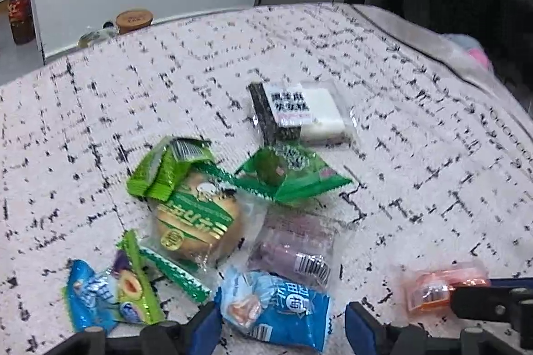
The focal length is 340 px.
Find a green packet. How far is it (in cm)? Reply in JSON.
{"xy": [162, 169], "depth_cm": 19.4}
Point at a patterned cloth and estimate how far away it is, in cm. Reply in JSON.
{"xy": [454, 173], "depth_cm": 24.9}
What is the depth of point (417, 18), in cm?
36.2
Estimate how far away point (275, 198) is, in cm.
19.6
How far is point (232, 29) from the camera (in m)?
0.326
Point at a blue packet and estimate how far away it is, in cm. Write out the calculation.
Pixel: (274, 309)
Opposite edges: (218, 291), (330, 329)
Size in the image = √((330 - 218)² + (329 - 291)²) = 118 px
Real size ≈ 5.8 cm
Distance = focal length · real size / size in the image = 340 · 5.8 / 118 = 16.7 cm
